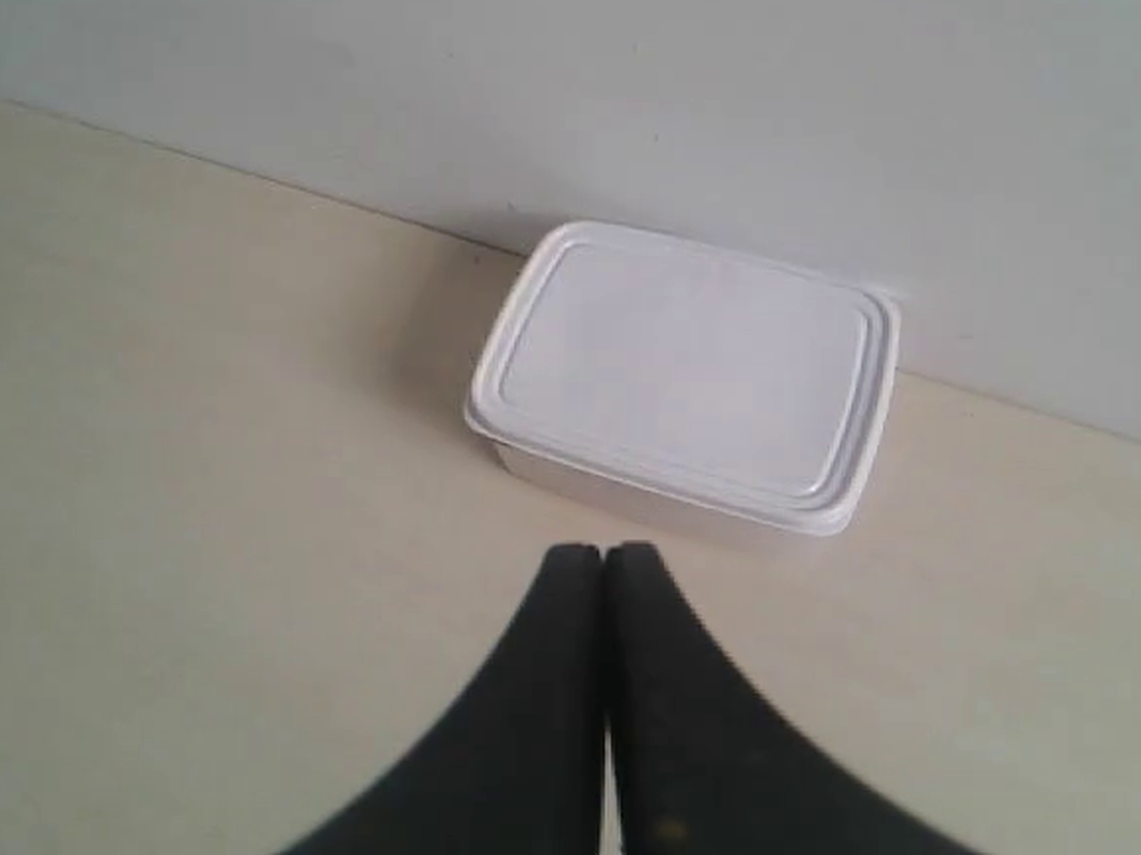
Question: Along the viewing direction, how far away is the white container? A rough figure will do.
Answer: Roughly 45 cm

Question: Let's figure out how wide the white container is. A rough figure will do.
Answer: Roughly 19 cm

